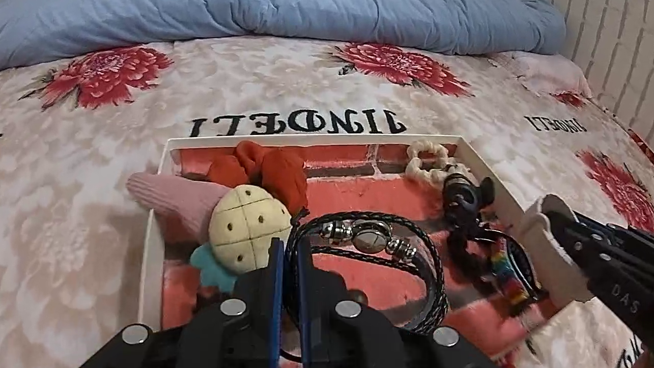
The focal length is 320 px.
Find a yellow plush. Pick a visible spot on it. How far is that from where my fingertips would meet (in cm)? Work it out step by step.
Where the fingertips would meet: at (288, 251), depth: about 13.1 cm
Yellow plush: at (248, 216), depth: about 19.7 cm
Ahead = object depth - fingertip depth = 19.7 - 13.1 = 6.6 cm
Right of the fingertips: about -2.6 cm
Down from the fingertips: about -0.5 cm
Distance = sqrt(ahead^2 + right^2 + down^2) = sqrt(6.6^2 + (-2.6)^2 + (-0.5)^2) = 7.1 cm
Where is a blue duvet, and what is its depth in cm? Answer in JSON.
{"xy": [452, 17], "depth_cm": 67.8}
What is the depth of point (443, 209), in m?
0.285
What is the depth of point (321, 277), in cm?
9.0
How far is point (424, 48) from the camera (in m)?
0.712
